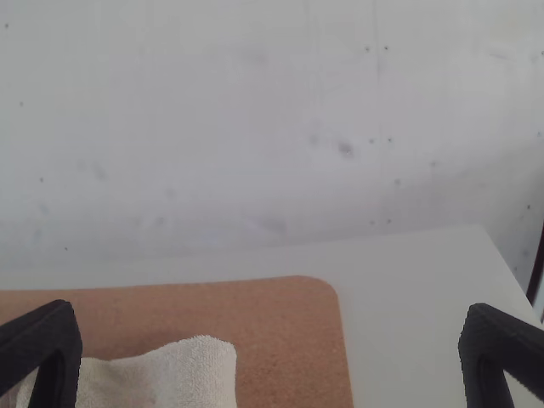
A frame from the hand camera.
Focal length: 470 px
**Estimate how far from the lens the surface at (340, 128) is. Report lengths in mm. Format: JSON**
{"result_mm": 568}

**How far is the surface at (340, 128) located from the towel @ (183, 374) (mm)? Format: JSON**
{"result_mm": 365}

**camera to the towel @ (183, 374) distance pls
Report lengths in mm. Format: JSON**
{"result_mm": 320}

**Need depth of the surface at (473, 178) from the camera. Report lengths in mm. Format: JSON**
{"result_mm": 620}

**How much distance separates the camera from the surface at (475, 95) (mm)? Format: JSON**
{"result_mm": 552}

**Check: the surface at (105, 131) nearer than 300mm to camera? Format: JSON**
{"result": false}

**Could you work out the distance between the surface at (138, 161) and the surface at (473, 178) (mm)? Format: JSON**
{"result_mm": 460}

